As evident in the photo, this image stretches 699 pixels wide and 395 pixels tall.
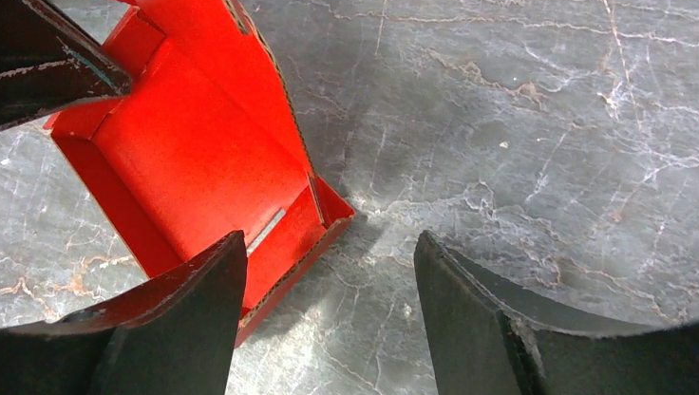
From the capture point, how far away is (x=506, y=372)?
73mm

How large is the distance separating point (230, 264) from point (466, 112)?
0.11 m

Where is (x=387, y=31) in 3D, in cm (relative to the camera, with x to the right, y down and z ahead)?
(1.6, -7.3, 18.0)

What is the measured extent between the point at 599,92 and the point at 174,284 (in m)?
0.15

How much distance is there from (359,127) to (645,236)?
0.365 ft

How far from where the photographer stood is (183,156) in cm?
20.6

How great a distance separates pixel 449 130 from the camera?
0.545 ft

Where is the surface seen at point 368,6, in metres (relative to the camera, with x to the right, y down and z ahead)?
(0.009, -0.087, 0.185)

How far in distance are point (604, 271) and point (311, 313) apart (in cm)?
11.1

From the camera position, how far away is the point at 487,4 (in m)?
0.17

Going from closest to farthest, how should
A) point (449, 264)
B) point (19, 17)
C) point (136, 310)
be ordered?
point (136, 310) < point (449, 264) < point (19, 17)

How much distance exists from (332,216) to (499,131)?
0.07 meters

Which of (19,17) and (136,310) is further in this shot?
(19,17)

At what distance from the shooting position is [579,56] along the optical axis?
15.5 cm

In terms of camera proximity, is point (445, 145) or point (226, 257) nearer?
point (226, 257)

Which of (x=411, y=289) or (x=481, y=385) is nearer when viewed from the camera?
(x=481, y=385)

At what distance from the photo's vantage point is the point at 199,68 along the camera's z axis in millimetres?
205

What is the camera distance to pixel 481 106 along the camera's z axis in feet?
0.54

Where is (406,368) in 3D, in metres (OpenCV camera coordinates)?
(0.022, 0.066, 0.159)

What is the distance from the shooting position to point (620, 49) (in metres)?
0.15

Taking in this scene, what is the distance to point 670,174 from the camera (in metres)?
0.14

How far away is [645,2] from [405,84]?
3.53 inches

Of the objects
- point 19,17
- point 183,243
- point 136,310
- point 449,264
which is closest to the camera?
point 136,310
